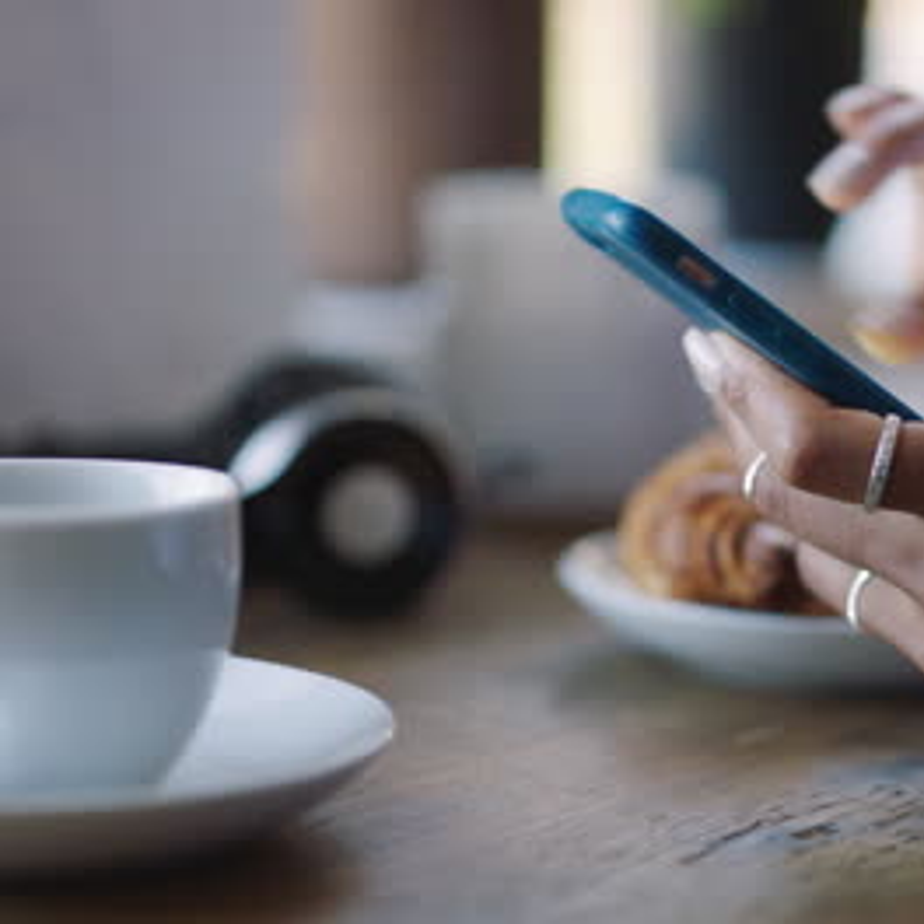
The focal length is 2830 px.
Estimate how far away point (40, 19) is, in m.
1.084
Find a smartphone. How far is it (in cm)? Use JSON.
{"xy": [722, 299], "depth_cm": 73.4}
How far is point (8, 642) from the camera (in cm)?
67.3
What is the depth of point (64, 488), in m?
0.717
